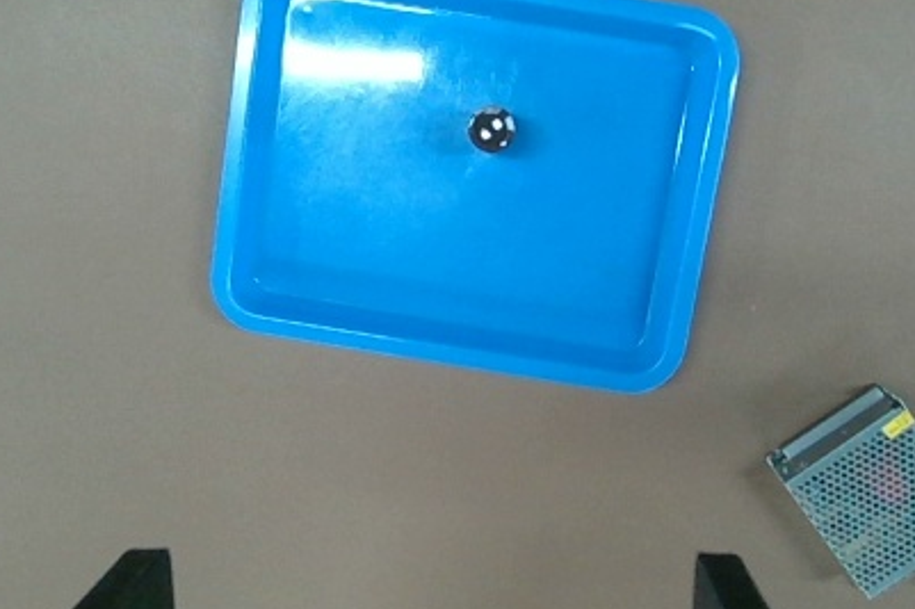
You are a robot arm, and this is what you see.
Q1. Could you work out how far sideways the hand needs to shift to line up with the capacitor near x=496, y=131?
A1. right 1.4 cm

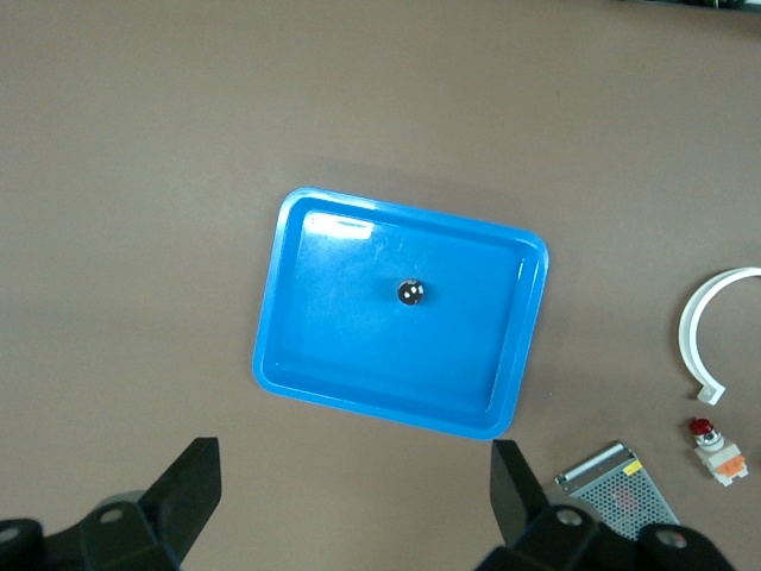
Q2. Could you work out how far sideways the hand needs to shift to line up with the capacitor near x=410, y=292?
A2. right 4.1 cm

